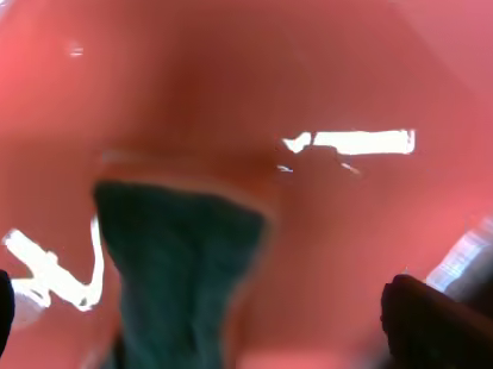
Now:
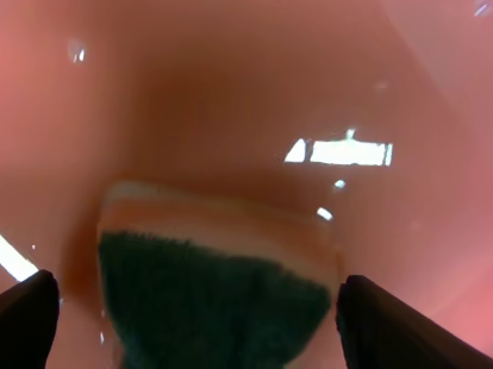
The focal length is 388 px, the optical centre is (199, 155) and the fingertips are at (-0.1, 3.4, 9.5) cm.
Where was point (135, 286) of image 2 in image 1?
[122, 218]
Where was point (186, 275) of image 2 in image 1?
[159, 208]
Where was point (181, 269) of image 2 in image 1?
[155, 204]
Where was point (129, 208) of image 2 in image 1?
[118, 166]
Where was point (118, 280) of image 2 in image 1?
[110, 215]
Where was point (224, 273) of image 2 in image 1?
[182, 204]
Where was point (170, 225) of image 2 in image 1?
[147, 176]
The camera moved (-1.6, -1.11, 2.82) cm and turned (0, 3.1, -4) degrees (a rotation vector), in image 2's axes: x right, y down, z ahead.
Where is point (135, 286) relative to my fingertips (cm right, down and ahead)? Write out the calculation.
In image 1: (122, 218)
Lens distortion: small
Corrected for the turn = (122, 218) rotated by (0, -3.1, 4) degrees = (96, 212)
Parallax in y = 212 - 286 = -74 px
Pixels from centre = 212 - 155 = 57 px
Depth = (focal length * move down - pixels from centre * move ahead) / parallax = (388 * (-1.11) - 57 * 2.82) / (-74) = (-430.68 - 160.74) / (-74) = -591.42 / (-74) = 8.0 cm
Right of the camera = (x - centre x) * depth / focal length = (135 - 199) * 8.0 / 388 = -1.3 cm
Down from the camera = (y - centre y) * depth / focal length = (286 - 155) * 8.0 / 388 = 2.7 cm
Offset = (right, down, depth) - fingertips = (-1.3, 2.7, 8.0) - (-0.1, 3.4, 9.5) = (-1.2, -0.7, -1.5) cm
Between the fingers? maybe
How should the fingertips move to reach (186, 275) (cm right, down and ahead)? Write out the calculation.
In image 1: (159, 208)
Lens distortion: small
Corrected for the turn = (159, 208) rotated by (0, -3.1, 4) degrees = (134, 205)
Parallax in y = 205 - 275 = -70 px
Pixels from centre = 205 - 155 = 50 px
Depth = (focal length * move down - pixels from centre * move ahead) / parallax = (388 * (-1.11) - 50 * 2.82) / (-70) = (-430.68 - 141) / (-70) = -571.68 / (-70) = 8.2 cm
Right of the camera = (x - centre x) * depth / focal length = (186 - 199) * 8.2 / 388 = -0.3 cm
Down from the camera = (y - centre y) * depth / focal length = (275 - 155) * 8.2 / 388 = 2.5 cm
Offset = (right, down, depth) - fingertips = (-0.3, 2.5, 8.2) - (-0.1, 3.4, 9.5) = (-0.2, -0.9, -1.3) cm
Between the fingers? maybe
